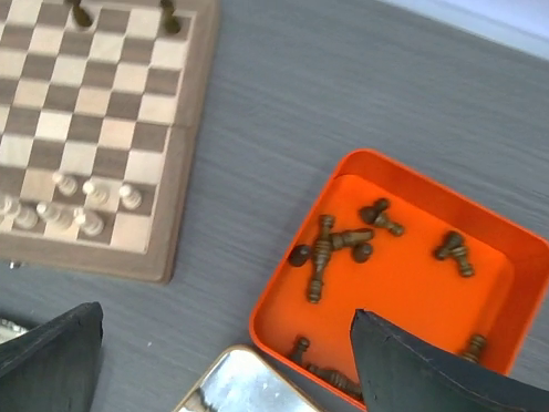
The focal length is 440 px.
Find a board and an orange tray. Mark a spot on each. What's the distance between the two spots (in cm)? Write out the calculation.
Board: pixel (18, 96), depth ≈ 40.9 cm
Orange tray: pixel (416, 290), depth ≈ 38.1 cm
Gap across the image ≈ 40.9 cm
Depth gap = 40.9 − 38.1 = 2.8 cm
Total distance = √(gap across the image² + depth gap²) = √(40.9² + 2.8²) = 41.0 cm
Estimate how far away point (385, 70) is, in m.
0.43
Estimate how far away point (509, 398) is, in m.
0.07
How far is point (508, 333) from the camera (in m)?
0.34
